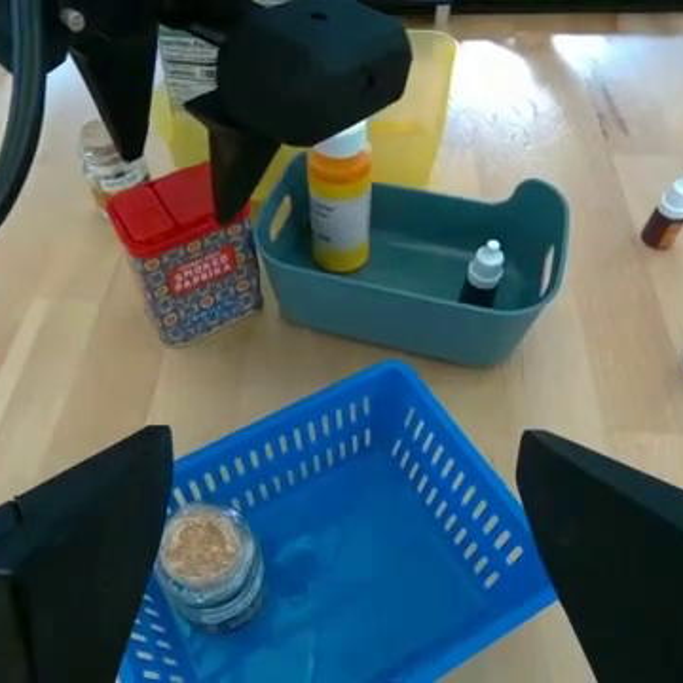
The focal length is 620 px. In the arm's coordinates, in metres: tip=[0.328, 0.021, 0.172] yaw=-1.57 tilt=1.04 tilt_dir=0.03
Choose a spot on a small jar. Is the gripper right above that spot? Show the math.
Small jar: pixel (205, 560)
Spot straight below the gripper: (331, 677)
Offset right in the picture ≈ -0.045 m
Offset up in the picture ≈ 0.027 m
Picture right, in the arm's axes = (cos(yaw), sin(yaw)) = (cos(-1.57), sin(-1.57)) = (0.001, -1.000)
Picture up, in the arm's axes = (-sin(yaw), cos(yaw)) = (1.000, 0.001)
Move = offset right × picture right + offset up × picture up = -0.045 × (0.001, -1.000) + 0.027 × (1.000, 0.001) = (0.027, 0.045) m
Goal = tip + move = (0.328, 0.021) + (0.027, 0.045) = (0.355, 0.066) m
Distance to move = √(0.027² + 0.045²) = 0.052 m
Lined up (within 0.02 m)? 0.052 ≥ 0.02, so no
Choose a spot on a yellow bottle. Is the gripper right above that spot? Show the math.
Yellow bottle: pixel (338, 190)
Spot straight below the gripper: (331, 677)
Offset right in the picture ≈ 0.012 m
Offset up in the picture ≈ 0.218 m
Picture right, in the arm's axes = (cos(yaw), sin(yaw)) = (cos(-1.57), sin(-1.57)) = (0.001, -1.000)
Picture up, in the arm's axes = (-sin(yaw), cos(yaw)) = (1.000, 0.001)
Move = offset right × picture right + offset up × picture up = 0.012 × (0.001, -1.000) + 0.218 × (1.000, 0.001) = (0.218, -0.012) m
Goal = tip + move = (0.328, 0.021) + (0.218, -0.012) = (0.546, 0.009) m
Distance to move = √(0.218² + (-0.012)²) = 0.218 m
Lined up (within 0.02 m)? 0.218 ≥ 0.02, so no
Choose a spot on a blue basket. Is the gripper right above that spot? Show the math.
Blue basket: pixel (338, 513)
Spot straight below the gripper: (331, 677)
Offset right in the picture ≈ 0.006 m
Offset up in the picture ≈ 0.068 m
Picture right, in the arm's axes = (cos(yaw), sin(yaw)) = (cos(-1.57), sin(-1.57)) = (0.001, -1.000)
Picture up, in the arm's axes = (-sin(yaw), cos(yaw)) = (1.000, 0.001)
Move = offset right × picture right + offset up × picture up = 0.006 × (0.001, -1.000) + 0.068 × (1.000, 0.001) = (0.068, -0.006) m
Goal = tip + move = (0.328, 0.021) + (0.068, -0.006) = (0.396, 0.015) m
Distance to move = √(0.068² + (-0.006)²) = 0.068 m
Lined up (within 0.02 m)? 0.068 ≥ 0.02, so no
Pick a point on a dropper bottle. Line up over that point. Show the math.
Dropper bottle: pixel (484, 272)
Spot straight below the gripper: (331, 677)
Offset right in the picture ≈ 0.088 m
Offset up in the picture ≈ 0.183 m
Picture right, in the arm's axes = (cos(yaw), sin(yaw)) = (cos(-1.57), sin(-1.57)) = (0.001, -1.000)
Picture up, in the arm's axes = (-sin(yaw), cos(yaw)) = (1.000, 0.001)
Move = offset right × picture right + offset up × picture up = 0.088 × (0.001, -1.000) + 0.183 × (1.000, 0.001) = (0.183, -0.088) m
Goal = tip + move = (0.328, 0.021) + (0.183, -0.088) = (0.511, -0.067) m
Distance to move = √(0.183² + (-0.088)²) = 0.203 m
Lined up already (within 0.02 m)? 0.203 ≥ 0.02, so no
